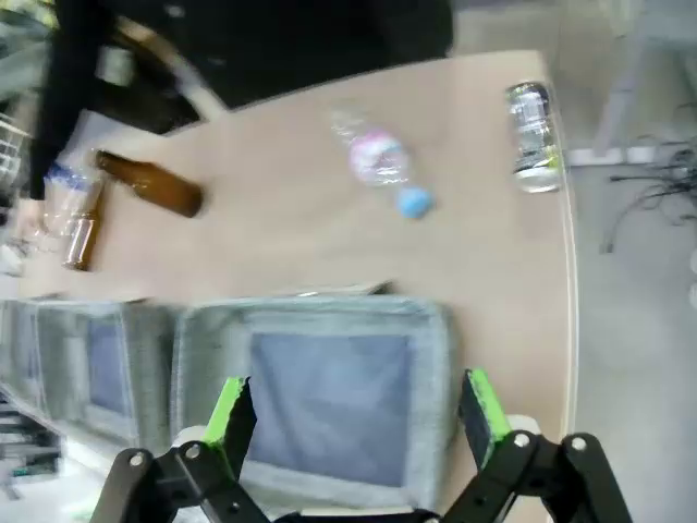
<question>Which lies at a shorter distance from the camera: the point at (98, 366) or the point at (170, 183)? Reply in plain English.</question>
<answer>The closer one is the point at (170, 183).</answer>
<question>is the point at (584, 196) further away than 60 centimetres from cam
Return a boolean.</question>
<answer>True</answer>
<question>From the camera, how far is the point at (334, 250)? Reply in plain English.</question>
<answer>I'd estimate 45.8 centimetres.</answer>
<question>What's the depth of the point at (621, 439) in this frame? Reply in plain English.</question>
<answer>The point at (621, 439) sits about 92.6 centimetres away.</answer>
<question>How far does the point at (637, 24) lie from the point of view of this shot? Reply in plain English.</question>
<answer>Depth: 52.7 centimetres.</answer>
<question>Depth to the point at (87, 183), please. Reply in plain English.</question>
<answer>It's 74.1 centimetres away.</answer>
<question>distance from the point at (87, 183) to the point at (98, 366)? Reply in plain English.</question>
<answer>About 42.6 centimetres.</answer>
